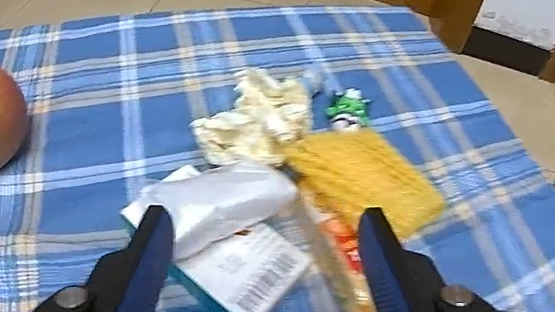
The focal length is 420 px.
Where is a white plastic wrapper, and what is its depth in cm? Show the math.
Location: (208, 205)
Opposite edges: (202, 172), (233, 234)
Span in the image = sqrt((233 - 202)^2 + (234 - 172)^2) = 69 px
True span: about 3.2 cm
Depth = focal length * true span / span in the image = 420 * 3.2 / 69 = 19.5 cm
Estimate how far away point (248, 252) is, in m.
0.20
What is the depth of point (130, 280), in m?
0.08
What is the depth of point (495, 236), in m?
0.24
